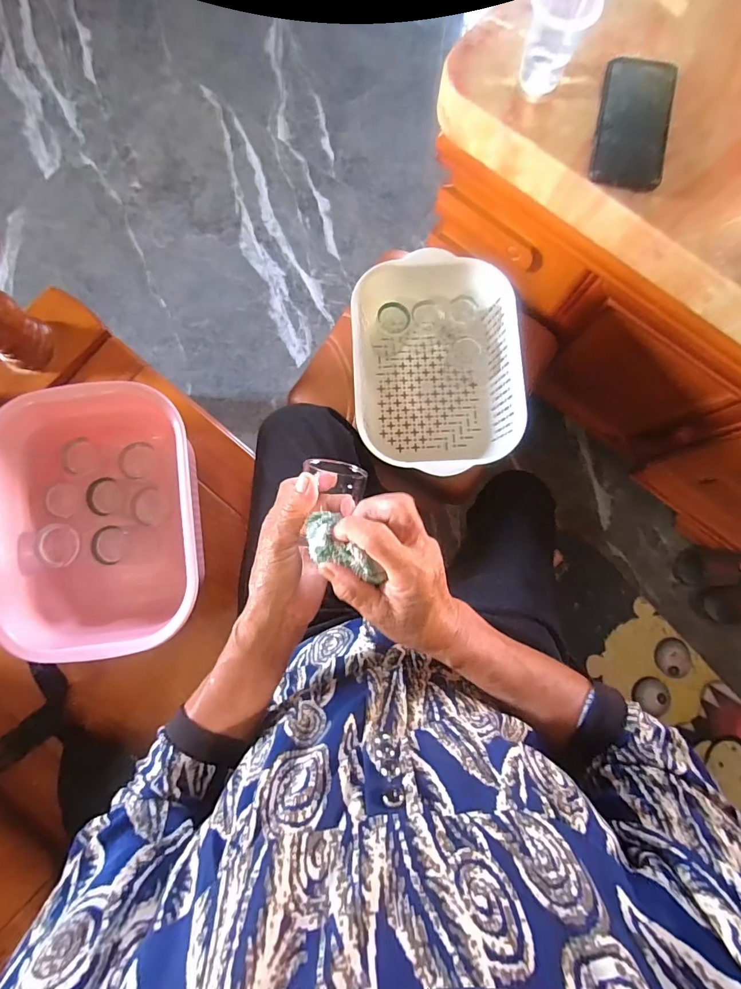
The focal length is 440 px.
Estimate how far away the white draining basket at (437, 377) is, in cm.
61.6
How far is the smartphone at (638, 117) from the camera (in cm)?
47.2
